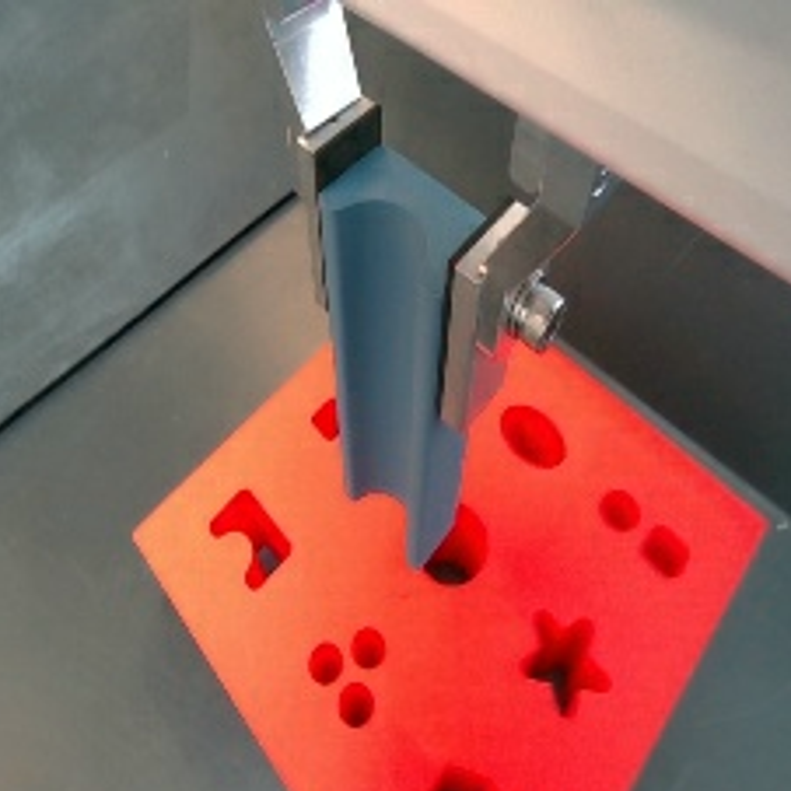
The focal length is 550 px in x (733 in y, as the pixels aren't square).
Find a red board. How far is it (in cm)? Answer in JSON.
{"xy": [484, 719], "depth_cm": 23.1}
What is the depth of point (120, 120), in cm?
40.9
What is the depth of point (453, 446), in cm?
15.8
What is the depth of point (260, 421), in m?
0.306
